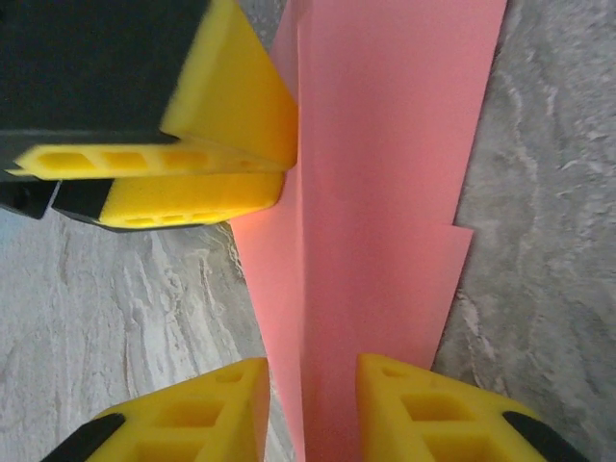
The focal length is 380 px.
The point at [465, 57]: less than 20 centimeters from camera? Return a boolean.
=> true
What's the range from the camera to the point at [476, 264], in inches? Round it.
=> 4 inches
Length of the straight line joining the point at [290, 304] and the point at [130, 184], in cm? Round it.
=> 7 centimeters
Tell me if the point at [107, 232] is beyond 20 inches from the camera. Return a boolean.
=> false
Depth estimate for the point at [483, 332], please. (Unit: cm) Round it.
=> 9 centimeters
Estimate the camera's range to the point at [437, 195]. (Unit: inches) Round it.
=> 4 inches
